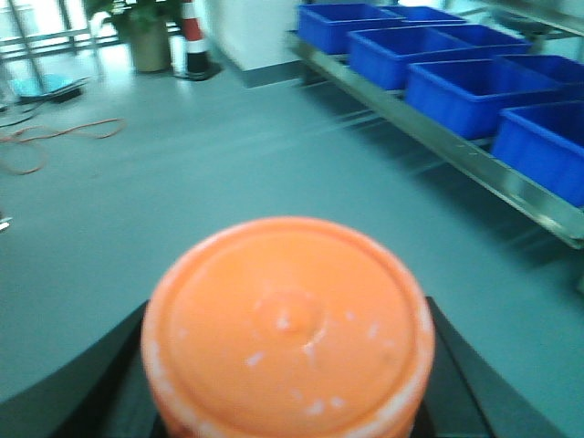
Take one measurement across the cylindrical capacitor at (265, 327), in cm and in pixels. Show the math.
Physical span ≈ 6.3 cm
Edge pixels: (142, 327), (432, 327)
Span in pixels = 432 - 142 = 290 px
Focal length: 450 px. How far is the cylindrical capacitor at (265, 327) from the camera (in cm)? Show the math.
Depth = focal length × physical span / span in pixels = 450 × 6.3 / 290 = 9.8 cm
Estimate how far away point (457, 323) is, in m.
1.389
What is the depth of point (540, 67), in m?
1.844
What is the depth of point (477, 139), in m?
1.598
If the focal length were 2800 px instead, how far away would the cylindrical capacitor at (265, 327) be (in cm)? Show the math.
Depth = focal length × physical span / span in pixels = 2800 × 6.3 / 290 = 60.8 cm
